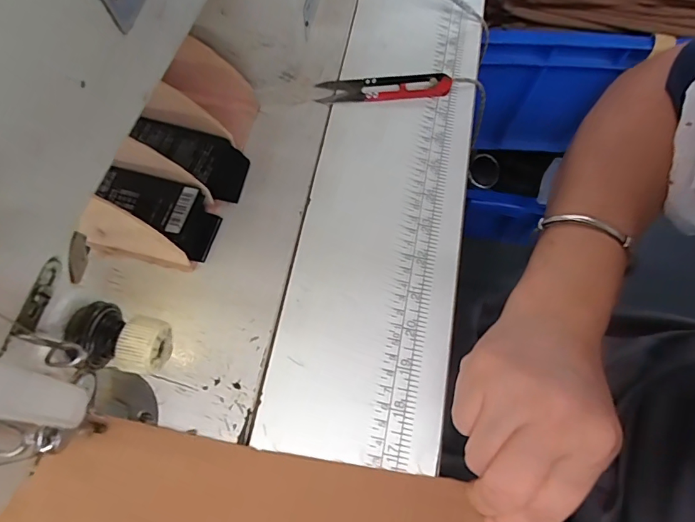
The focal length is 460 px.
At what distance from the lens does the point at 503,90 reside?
1.847 feet

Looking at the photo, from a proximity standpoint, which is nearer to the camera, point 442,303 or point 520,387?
point 520,387

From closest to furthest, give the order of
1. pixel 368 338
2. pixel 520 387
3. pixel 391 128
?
pixel 520 387
pixel 368 338
pixel 391 128

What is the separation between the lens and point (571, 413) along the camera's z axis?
0.679 feet

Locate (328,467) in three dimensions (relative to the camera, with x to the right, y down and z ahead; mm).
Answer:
(-11, 120, 265)

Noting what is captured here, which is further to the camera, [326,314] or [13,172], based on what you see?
[326,314]

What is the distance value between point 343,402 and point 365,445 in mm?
27

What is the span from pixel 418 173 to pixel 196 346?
0.646ft

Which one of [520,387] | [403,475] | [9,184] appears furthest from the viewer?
[403,475]

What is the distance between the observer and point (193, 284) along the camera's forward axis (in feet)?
0.997

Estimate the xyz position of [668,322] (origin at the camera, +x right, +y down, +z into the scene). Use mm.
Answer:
(321, 62, 456)

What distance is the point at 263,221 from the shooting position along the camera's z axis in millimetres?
325

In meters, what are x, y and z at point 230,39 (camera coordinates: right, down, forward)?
(-0.082, -0.156, 0.321)

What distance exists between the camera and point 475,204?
83.3cm

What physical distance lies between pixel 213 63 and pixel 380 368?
0.785ft

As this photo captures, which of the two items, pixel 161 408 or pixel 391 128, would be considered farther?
pixel 391 128

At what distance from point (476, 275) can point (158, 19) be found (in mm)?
1029

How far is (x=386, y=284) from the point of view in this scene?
307 millimetres

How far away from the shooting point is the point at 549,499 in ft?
0.688

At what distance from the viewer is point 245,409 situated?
275 mm

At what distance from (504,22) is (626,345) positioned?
0.404 metres

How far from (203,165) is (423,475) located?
240mm

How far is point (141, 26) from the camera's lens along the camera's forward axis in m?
0.161
